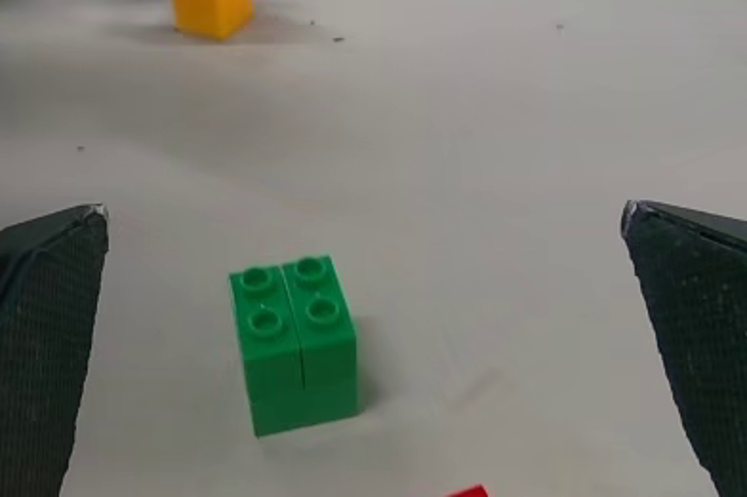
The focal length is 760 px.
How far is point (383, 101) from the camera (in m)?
0.335
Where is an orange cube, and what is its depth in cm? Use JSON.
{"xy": [214, 2], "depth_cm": 37.2}
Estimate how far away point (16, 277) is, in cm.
7.3
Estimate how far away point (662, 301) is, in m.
0.092
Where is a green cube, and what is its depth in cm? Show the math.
Pixel: (315, 294)
Edge pixels: (311, 258), (334, 382)
Apparent size = √((334 - 311)² + (382 - 258)²) = 126 px
True size ≈ 3.3 cm
Distance from the camera = focal length × true size / apparent size = 760 × 3.3 / 126 = 19.9 cm
